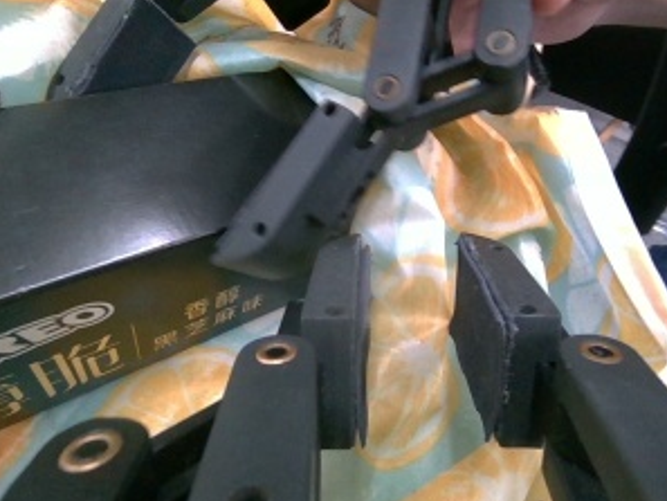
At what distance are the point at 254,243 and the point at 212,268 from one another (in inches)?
1.79

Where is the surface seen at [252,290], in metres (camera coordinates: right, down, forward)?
(-0.023, 0.011, 0.140)

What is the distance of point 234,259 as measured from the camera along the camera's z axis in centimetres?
8.6

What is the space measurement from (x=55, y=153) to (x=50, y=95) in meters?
0.02

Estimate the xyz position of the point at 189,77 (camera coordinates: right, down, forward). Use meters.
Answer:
(-0.044, -0.053, 0.152)

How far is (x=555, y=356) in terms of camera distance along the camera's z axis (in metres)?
0.07

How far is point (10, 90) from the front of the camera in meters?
0.13

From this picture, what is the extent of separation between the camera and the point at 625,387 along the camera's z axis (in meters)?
0.06

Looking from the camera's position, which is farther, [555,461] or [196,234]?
[196,234]

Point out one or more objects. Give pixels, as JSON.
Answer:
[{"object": "box", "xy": [57, 212]}, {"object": "bag", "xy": [416, 246]}]

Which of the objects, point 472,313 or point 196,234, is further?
point 196,234

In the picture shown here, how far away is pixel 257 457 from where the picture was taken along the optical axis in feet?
0.18

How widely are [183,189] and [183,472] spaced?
7.5cm

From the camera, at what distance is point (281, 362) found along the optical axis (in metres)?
0.07

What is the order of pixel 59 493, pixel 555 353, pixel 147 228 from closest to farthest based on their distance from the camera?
pixel 59 493 < pixel 555 353 < pixel 147 228

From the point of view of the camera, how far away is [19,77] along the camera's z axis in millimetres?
133

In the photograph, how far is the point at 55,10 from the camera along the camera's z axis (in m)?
0.14

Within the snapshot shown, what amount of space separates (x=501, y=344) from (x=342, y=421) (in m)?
0.03
